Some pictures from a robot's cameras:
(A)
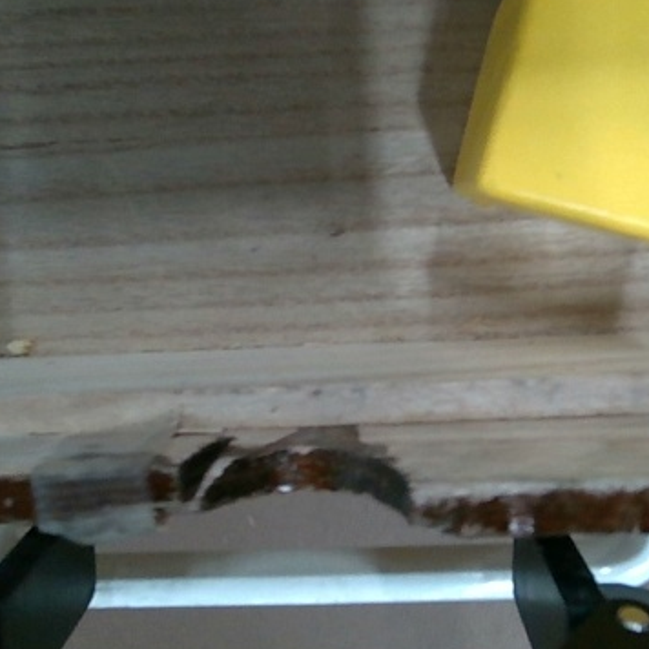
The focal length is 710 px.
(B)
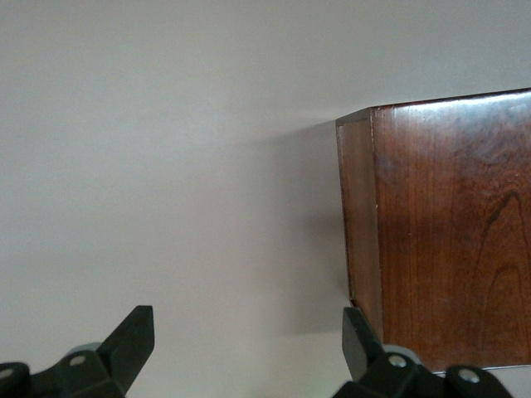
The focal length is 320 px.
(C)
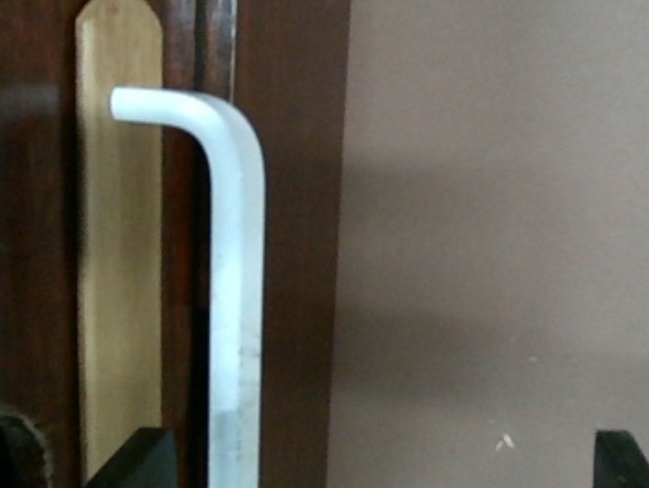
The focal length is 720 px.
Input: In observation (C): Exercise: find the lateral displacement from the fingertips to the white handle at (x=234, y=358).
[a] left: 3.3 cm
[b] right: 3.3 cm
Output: [a]
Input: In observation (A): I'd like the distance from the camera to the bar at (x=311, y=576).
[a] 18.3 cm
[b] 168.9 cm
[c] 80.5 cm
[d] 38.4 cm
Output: [a]
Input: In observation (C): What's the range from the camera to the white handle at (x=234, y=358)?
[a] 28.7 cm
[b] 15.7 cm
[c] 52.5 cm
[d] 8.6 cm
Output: [b]
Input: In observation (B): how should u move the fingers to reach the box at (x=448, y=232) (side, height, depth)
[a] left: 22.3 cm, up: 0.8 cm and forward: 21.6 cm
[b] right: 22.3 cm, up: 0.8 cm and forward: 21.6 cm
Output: [b]
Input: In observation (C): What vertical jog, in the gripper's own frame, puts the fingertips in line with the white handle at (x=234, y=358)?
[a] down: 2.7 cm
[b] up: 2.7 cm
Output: [b]
